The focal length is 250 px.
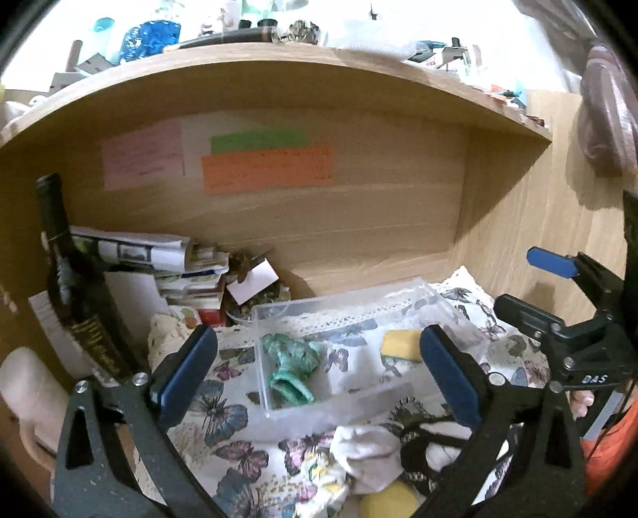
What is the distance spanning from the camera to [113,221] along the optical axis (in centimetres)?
29.2

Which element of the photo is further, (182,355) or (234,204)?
(234,204)

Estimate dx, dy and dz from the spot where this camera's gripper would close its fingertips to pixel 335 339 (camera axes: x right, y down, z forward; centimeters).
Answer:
(2.5, 8.6, 22.0)

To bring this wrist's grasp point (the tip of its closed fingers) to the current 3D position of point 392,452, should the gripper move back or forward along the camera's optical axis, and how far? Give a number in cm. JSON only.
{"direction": "forward", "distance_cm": 2.4}

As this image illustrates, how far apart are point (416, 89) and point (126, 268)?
35.8cm

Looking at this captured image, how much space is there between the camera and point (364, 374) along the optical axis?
289 millimetres

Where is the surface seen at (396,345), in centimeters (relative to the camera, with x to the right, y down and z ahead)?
(10.1, 11.5, 29.7)

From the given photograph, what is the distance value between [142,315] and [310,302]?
0.23 m

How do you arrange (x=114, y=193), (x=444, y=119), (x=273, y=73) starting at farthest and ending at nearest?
(x=444, y=119), (x=114, y=193), (x=273, y=73)

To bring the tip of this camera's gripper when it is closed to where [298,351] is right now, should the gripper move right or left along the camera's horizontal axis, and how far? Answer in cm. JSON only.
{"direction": "left", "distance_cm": 2.4}

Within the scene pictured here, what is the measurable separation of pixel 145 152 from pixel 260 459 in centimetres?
42.0

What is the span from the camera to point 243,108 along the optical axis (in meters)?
0.30

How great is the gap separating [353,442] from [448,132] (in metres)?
0.54

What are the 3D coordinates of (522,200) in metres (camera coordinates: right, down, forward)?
(0.378, -0.108, 0.329)

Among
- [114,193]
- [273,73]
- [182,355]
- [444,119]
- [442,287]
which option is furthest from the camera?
[442,287]

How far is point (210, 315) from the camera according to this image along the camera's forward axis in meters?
0.30

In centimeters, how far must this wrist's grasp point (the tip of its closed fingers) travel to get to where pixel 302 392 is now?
13.8

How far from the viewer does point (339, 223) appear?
1.406 ft

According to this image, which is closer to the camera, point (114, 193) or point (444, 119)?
point (114, 193)

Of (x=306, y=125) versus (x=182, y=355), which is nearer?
(x=182, y=355)

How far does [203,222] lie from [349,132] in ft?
0.90

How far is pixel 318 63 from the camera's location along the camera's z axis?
0.420 feet

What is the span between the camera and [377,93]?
0.713 ft

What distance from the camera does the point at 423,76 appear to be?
148 mm

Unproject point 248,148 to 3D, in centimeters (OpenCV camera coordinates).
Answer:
(-10.5, -16.3, 32.8)

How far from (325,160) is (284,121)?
93mm

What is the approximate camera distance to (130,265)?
220mm
